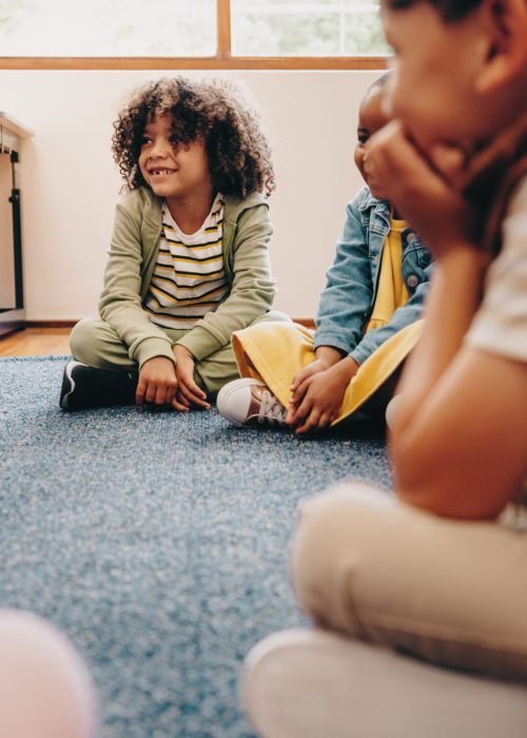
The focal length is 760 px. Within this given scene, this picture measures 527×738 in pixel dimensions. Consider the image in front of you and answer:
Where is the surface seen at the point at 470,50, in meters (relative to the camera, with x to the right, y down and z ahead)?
(0.10, -0.15, 0.36)

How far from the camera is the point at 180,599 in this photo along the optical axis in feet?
1.85

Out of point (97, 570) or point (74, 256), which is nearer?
point (97, 570)

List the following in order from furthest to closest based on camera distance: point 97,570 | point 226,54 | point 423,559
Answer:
point 226,54 → point 97,570 → point 423,559

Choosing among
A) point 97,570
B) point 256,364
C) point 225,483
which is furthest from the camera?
point 256,364

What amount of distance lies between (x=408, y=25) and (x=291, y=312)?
2.19m

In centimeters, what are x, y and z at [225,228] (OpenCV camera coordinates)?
(-7, -26, 144)

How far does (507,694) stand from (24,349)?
6.08ft

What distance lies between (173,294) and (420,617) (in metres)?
1.14

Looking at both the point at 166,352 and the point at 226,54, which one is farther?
the point at 226,54

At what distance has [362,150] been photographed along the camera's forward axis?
1.12 meters

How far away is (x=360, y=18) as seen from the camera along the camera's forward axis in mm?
2482

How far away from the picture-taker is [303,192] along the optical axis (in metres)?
2.52

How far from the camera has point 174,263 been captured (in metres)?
1.43

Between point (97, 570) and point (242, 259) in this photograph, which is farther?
point (242, 259)

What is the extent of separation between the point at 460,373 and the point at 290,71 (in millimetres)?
2303

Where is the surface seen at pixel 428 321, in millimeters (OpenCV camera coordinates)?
(89, -26, 414)

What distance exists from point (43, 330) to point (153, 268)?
1.16 m

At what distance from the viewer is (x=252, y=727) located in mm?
416

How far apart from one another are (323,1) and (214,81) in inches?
43.0

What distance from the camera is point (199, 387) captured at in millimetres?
1363

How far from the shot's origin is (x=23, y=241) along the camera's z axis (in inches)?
98.4

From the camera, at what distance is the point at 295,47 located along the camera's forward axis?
2477 mm
